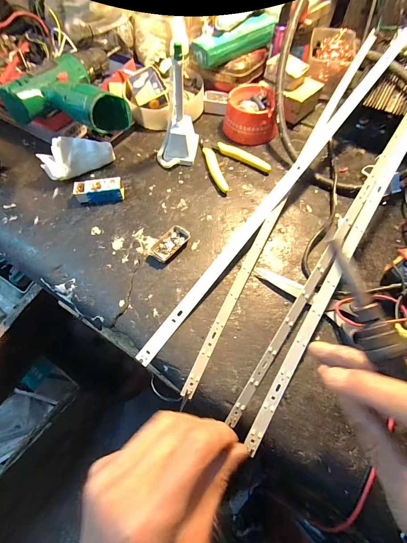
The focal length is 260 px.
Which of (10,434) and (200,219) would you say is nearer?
(200,219)

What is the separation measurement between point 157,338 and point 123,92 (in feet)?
1.31

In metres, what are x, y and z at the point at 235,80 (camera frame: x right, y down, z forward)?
(0.053, -0.315, 0.432)

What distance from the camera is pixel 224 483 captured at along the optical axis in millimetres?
188

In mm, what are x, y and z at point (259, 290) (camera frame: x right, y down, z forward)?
(65, 22, 301)

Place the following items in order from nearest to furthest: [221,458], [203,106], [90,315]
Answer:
[221,458] → [90,315] → [203,106]

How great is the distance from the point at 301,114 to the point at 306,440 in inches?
17.82

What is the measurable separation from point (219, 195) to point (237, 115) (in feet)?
0.45

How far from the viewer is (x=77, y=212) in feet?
1.15

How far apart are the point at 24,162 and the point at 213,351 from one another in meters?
0.40

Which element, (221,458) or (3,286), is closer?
(221,458)

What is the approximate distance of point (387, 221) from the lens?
1.135 ft

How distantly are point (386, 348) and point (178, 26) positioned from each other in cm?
56.1

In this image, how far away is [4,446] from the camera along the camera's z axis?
708mm

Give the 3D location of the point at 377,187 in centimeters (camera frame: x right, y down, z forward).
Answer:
(18.9, -9.1, 28.5)

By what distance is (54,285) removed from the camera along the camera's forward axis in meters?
0.31

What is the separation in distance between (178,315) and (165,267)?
62mm

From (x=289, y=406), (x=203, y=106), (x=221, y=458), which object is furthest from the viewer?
(x=203, y=106)

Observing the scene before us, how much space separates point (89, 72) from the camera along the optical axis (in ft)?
1.29

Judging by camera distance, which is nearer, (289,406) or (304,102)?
(289,406)

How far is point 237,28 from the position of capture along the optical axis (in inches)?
16.01

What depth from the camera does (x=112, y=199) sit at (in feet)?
1.15

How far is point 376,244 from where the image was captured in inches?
12.92
